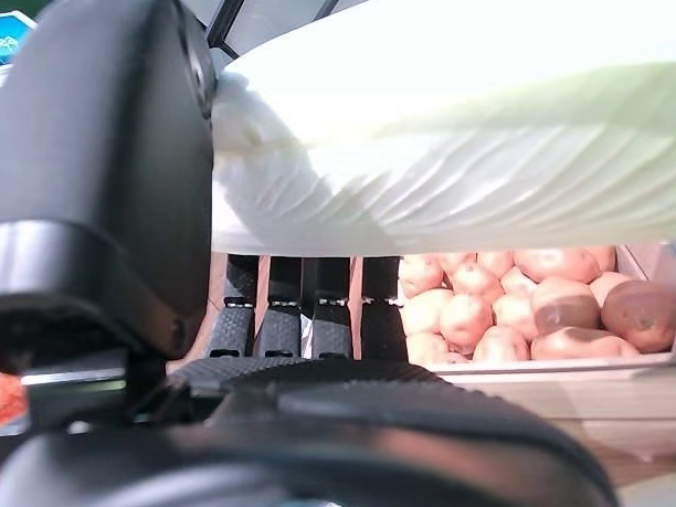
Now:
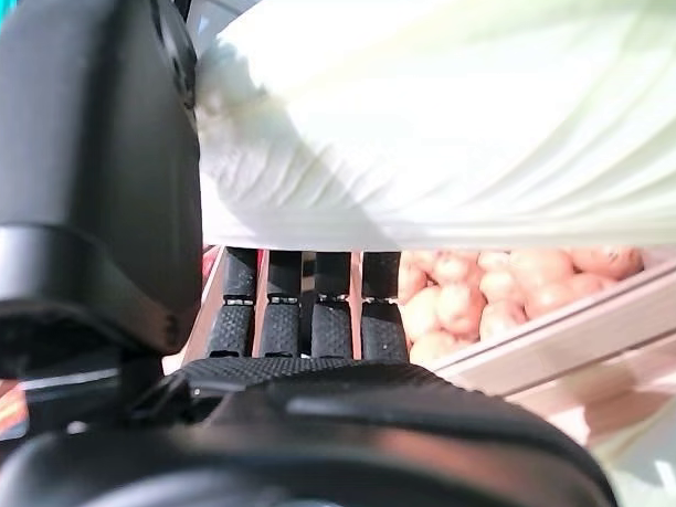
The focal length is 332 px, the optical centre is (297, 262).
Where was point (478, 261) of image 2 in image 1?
[502, 279]
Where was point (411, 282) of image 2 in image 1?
[425, 277]
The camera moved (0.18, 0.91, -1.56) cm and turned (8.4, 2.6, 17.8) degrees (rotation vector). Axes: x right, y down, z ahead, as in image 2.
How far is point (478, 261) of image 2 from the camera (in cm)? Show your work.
In image 1: (502, 279)
Lens distortion: small
With the camera's turn undone = (502, 279) rotated by (-8.4, -2.6, -17.8) degrees = (486, 266)
Shift in x = 486 - 478 = 8 px, too small to triangulate
Depth by eye ~ 47.2 cm
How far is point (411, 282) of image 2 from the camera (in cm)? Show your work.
In image 1: (425, 277)
Lens distortion: small
With the camera's turn undone = (425, 277) rotated by (-8.4, -2.6, -17.8) degrees = (415, 287)
Shift in y = 287 - 282 = 5 px, too small to triangulate
Depth by eye ~ 53.0 cm
